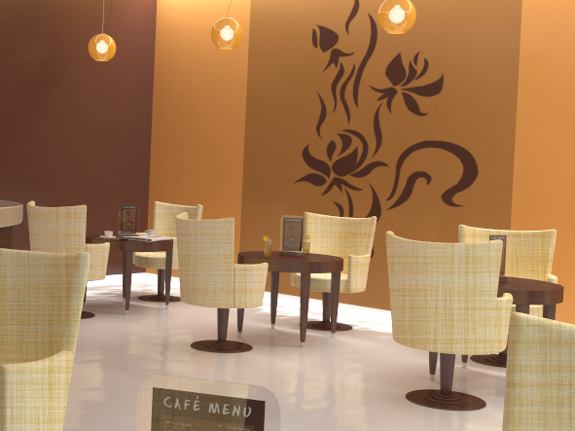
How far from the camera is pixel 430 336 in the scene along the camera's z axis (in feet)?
16.7

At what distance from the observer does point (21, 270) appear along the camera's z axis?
324 centimetres

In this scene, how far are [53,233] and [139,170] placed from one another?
10.3ft

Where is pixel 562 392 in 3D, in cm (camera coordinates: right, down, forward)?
(61, 39, 197)

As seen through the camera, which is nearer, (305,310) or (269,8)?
(305,310)

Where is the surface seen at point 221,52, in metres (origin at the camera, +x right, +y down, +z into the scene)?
(-0.75, -1.86, 9.74)

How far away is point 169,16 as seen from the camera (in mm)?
10261

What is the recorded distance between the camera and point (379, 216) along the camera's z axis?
333 inches

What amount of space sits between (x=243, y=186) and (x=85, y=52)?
2352 mm

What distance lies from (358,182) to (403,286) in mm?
3521

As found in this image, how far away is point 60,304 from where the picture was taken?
10.2ft

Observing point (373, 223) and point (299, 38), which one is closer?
point (373, 223)

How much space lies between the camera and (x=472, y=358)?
6.73 meters

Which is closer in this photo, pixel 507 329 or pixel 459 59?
pixel 507 329

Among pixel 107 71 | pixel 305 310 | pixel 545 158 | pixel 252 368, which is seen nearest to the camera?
pixel 252 368

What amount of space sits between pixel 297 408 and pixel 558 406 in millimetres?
3139

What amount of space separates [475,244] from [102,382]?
2.38 metres

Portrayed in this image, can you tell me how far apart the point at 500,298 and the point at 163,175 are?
5.95m

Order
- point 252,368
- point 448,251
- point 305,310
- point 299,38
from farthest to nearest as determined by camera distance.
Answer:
point 299,38 > point 305,310 > point 252,368 > point 448,251

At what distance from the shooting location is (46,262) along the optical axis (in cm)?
320

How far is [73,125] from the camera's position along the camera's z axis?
9487mm

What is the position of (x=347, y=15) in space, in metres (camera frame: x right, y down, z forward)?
(0.60, -2.01, 8.68)

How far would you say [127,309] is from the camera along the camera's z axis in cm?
792
